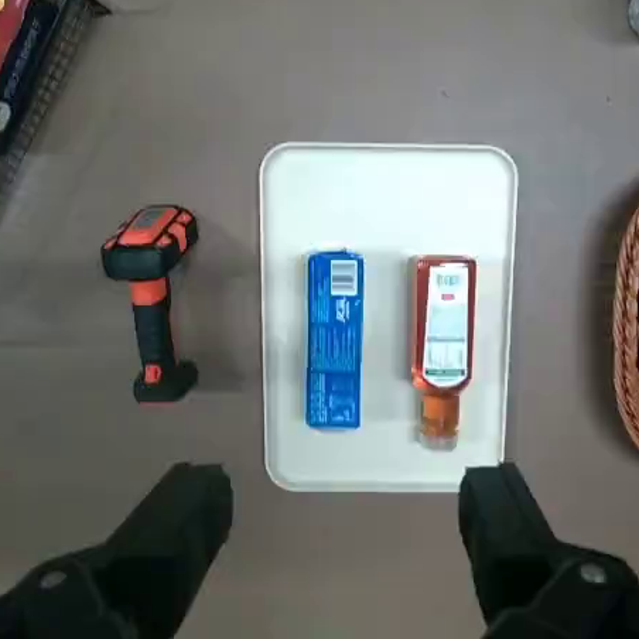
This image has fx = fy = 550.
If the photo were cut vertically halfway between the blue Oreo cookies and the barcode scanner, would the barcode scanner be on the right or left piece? Left.
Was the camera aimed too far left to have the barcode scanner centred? No.
